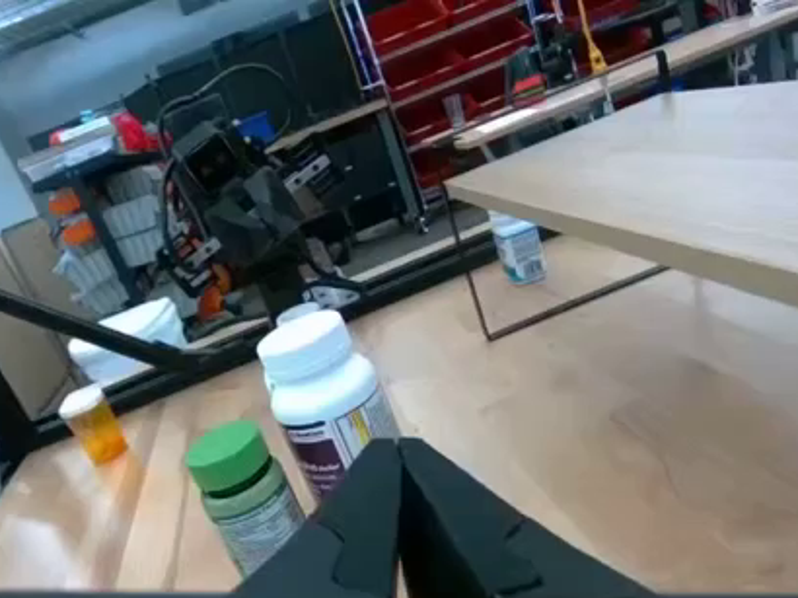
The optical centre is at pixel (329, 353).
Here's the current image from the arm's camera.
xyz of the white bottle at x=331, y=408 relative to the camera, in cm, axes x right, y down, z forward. [0.0, 2.9, 33.6]
